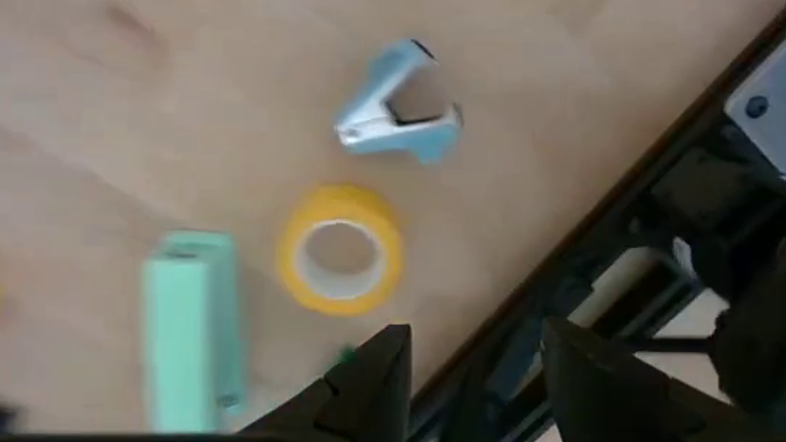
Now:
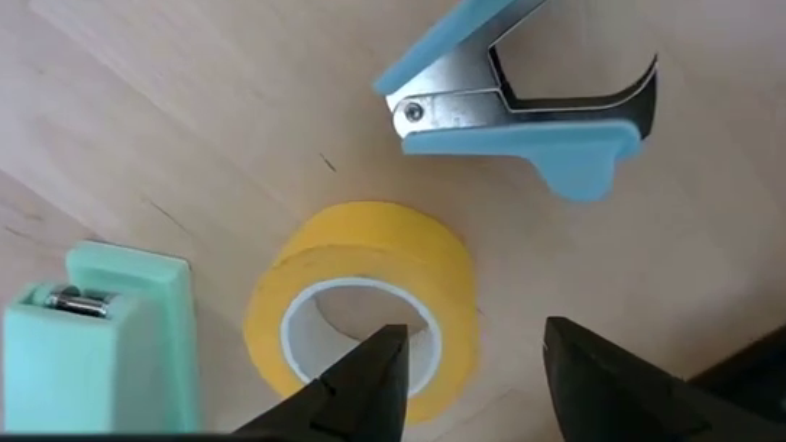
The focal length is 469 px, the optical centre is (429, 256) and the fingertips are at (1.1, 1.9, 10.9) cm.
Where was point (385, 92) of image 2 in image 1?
[336, 125]
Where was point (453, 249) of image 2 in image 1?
[382, 205]
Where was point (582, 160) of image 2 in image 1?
[432, 144]
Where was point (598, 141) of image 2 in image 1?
[438, 134]
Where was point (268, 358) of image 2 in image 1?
[290, 276]
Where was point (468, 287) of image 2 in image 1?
[392, 223]
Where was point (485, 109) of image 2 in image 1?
[385, 127]
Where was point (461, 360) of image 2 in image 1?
[395, 261]
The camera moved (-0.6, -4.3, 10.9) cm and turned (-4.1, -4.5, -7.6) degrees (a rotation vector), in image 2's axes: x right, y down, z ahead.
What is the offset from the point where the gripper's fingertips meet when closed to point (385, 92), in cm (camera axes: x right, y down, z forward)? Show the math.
Match in image 1: (336, 125)
Lens distortion: small, but the point shifts too little to triangulate reliably
Estimated depth ~ 10.4 cm
Right of the camera = (x - centre x) * depth / focal length = (385 - 429) * 10.4 / 469 = -1.0 cm
Down from the camera = (y - centre y) * depth / focal length = (92 - 256) * 10.4 / 469 = -3.6 cm
From the fingertips = (right, down, depth) - fingertips = (-1.0, -3.6, 10.4) - (1.1, 1.9, 10.9) = (-2.1, -5.5, -0.5) cm
Between the fingers? no
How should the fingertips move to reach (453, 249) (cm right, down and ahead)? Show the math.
Match in image 1: (382, 205)
Lens distortion: small
Corrected for the turn = (382, 205) rotated by (4.1, 4.5, 7.6) degrees = (428, 168)
Disparity in y = 168 - 249 = -81 px
Pixels from centre = 168 - 256 = -88 px
Depth = (focal length * move down - pixels from centre * move ahead) / disparity = (469 * (-4.3) - (-88) * 10.9) / (-81) = (-2016.7 - (-959.2)) / (-81) = -1057.5 / (-81) = 13.1 cm
Right of the camera = (x - centre x) * depth / focal length = (453 - 429) * 13.1 / 469 = 0.7 cm
Down from the camera = (y - centre y) * depth / focal length = (249 - 256) * 13.1 / 469 = -0.2 cm
From the fingertips = (right, down, depth) - fingertips = (0.7, -0.2, 13.1) - (1.1, 1.9, 10.9) = (-0.4, -2.1, 2.2) cm
Between the fingers? no
